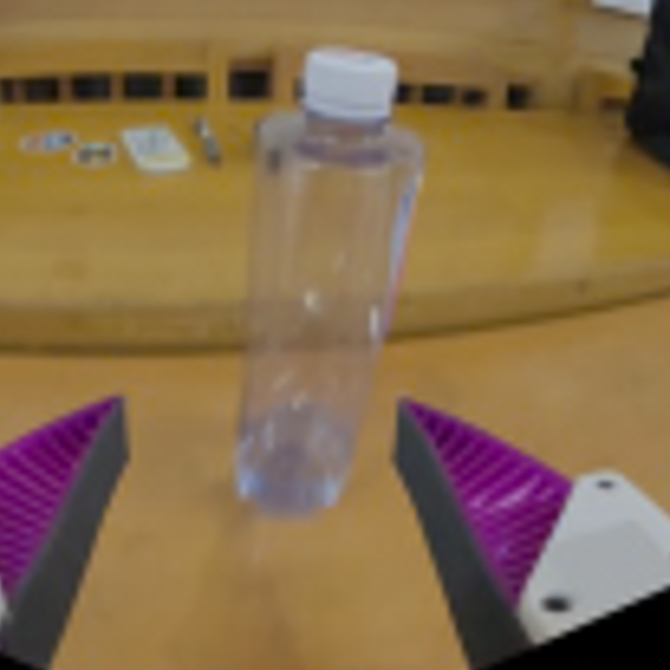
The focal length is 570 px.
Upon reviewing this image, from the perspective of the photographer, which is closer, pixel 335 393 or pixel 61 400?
pixel 335 393

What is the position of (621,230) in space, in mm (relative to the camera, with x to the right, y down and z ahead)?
(294, -88, 523)

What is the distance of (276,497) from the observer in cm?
29.1

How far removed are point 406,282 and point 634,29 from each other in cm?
83.1

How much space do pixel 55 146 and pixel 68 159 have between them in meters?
0.046

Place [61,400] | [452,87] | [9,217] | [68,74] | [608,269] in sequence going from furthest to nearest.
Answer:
1. [452,87]
2. [68,74]
3. [608,269]
4. [9,217]
5. [61,400]

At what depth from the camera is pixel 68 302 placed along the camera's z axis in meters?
0.345

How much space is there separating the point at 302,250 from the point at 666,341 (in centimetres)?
41.2

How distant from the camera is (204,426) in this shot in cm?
34.6

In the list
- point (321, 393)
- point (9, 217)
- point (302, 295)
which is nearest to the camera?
point (302, 295)

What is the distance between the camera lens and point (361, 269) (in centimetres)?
20.9

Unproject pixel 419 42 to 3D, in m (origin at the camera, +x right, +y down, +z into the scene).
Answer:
(0.136, -0.423, 0.758)

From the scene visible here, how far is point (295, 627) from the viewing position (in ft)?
0.829

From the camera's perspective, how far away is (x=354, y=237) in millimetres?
200

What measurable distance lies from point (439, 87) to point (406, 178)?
2.327ft

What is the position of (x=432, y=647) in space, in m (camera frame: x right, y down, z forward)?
(0.053, 0.161, 0.249)

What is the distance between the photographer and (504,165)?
24.30 inches

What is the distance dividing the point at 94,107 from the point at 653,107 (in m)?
0.792

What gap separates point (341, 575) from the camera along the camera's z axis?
28.1 centimetres

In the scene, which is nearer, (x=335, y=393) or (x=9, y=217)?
(x=335, y=393)

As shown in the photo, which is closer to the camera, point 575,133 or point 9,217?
point 9,217

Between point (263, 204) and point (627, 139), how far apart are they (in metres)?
0.798

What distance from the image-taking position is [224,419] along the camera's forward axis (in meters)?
0.354
